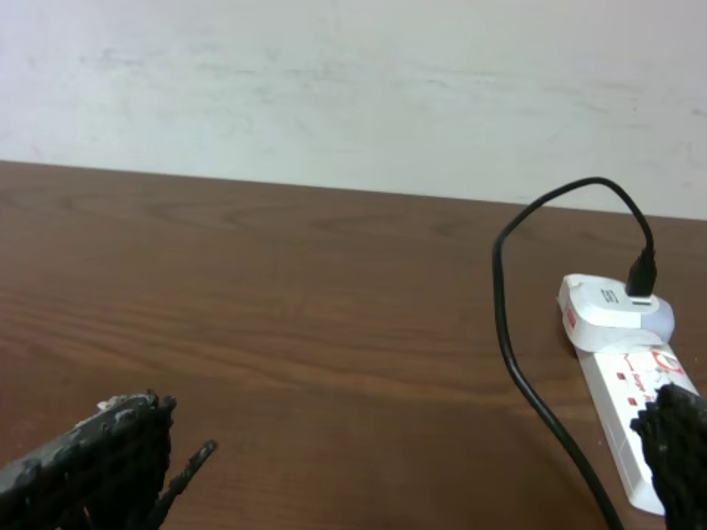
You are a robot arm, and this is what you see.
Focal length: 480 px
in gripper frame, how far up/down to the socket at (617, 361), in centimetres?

down: 12.4 cm

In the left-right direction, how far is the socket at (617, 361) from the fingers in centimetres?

right: 14.8 cm

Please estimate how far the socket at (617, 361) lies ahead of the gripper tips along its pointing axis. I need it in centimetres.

19.6 cm

